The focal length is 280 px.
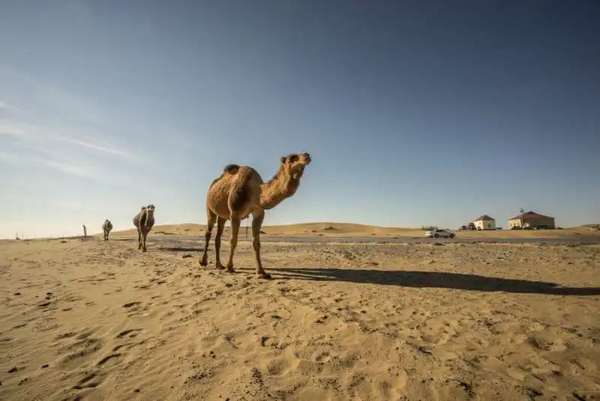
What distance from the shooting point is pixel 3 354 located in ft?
11.0

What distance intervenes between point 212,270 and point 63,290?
3430 millimetres

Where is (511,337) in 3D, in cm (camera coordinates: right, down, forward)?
(285, 184, 379)

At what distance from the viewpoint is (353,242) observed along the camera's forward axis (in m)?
26.7

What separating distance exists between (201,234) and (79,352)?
5550cm

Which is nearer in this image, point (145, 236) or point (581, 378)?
point (581, 378)

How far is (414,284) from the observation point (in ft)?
22.3

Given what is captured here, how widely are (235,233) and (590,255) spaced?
15701 millimetres

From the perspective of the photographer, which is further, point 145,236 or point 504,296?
point 145,236

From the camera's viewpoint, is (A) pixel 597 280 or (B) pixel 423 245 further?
(B) pixel 423 245

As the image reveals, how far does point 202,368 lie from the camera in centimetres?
300

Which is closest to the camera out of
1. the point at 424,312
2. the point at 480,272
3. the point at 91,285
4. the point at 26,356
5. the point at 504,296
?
the point at 26,356

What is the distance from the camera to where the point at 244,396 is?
2.54 meters

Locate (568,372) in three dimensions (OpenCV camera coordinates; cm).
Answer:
(285, 183, 300)

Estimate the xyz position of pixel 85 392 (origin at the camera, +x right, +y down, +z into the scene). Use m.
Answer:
(-2.01, 1.79, 2.64)

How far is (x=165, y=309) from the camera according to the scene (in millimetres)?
4852

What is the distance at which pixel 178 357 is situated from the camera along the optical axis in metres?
3.23

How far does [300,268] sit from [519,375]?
6.67 metres

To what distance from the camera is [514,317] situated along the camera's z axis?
4.52 metres

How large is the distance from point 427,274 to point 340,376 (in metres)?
6.13

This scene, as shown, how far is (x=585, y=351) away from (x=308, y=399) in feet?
11.6

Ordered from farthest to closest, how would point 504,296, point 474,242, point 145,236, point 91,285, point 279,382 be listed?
point 474,242
point 145,236
point 91,285
point 504,296
point 279,382

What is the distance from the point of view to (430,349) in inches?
135
